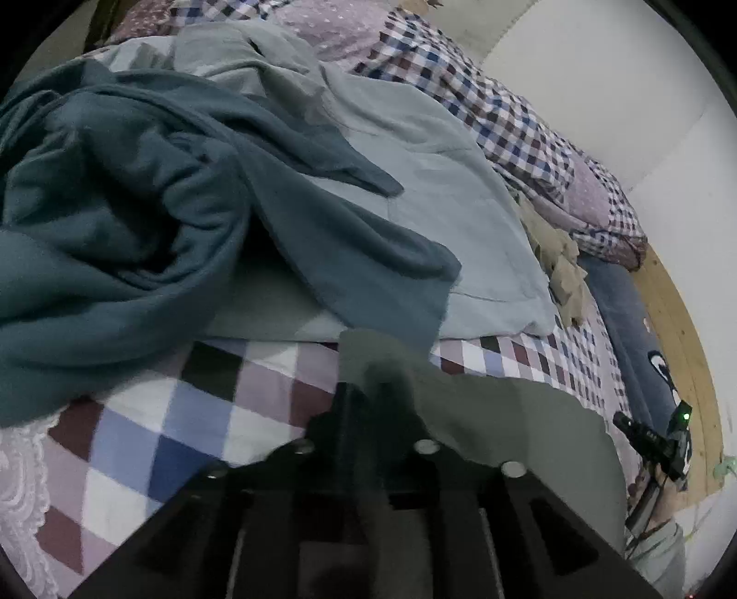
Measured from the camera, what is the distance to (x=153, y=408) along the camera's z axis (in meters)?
0.078

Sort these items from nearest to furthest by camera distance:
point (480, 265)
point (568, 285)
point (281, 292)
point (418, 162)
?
1. point (281, 292)
2. point (480, 265)
3. point (418, 162)
4. point (568, 285)

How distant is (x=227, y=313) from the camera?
4.63 inches

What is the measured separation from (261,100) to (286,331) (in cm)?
18.8

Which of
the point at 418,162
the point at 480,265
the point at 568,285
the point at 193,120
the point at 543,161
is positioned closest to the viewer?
the point at 193,120

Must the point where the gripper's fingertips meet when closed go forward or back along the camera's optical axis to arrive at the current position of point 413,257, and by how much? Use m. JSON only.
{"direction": "forward", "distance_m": 0.051}

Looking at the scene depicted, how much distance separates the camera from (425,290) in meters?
0.192

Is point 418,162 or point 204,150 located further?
point 418,162

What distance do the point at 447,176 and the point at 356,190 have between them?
0.149 metres

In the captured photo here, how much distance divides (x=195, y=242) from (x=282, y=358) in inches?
2.59

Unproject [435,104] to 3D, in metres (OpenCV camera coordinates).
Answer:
(0.114, -0.339, 0.339)

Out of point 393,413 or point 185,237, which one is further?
point 393,413

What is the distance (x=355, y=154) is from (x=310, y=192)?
0.167 metres

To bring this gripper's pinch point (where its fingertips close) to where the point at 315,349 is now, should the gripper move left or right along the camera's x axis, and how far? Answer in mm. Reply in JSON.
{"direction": "left", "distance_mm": 23}

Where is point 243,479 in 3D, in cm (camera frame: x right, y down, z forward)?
(-3.5, 4.6, 6.8)

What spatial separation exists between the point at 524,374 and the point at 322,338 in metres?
0.195

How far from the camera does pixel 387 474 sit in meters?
0.077

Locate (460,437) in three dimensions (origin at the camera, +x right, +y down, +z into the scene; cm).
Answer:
(5.5, 6.6, 14.2)

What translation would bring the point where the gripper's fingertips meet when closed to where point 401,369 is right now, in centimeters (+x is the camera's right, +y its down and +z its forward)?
(1.9, -1.0, 0.7)

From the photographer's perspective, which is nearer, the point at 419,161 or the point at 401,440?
the point at 401,440

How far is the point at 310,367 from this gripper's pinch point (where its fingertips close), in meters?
0.028

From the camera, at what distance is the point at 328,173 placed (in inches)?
8.49

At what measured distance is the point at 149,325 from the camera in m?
0.070

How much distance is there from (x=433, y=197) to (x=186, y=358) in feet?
0.949

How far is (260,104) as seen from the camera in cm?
16.1

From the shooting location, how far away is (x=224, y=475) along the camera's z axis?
0.066 meters

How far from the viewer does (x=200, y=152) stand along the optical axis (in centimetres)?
7.3
